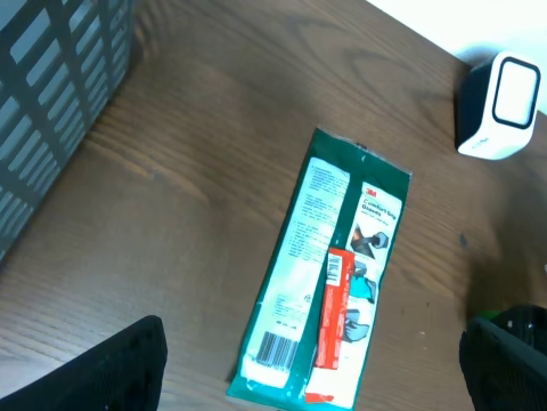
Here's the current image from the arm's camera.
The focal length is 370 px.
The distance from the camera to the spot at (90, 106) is 321mm.
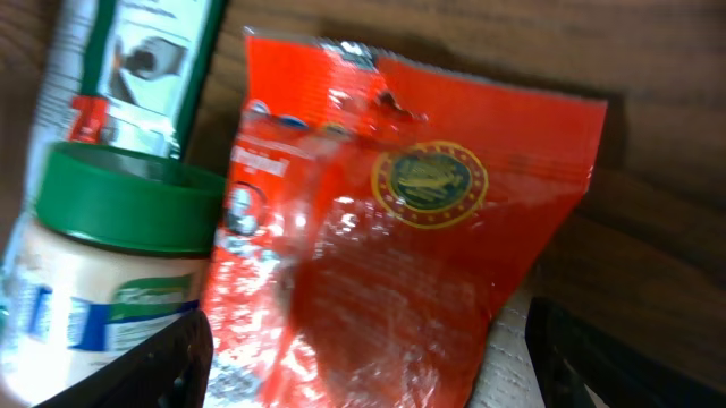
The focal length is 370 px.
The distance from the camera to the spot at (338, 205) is 102mm.
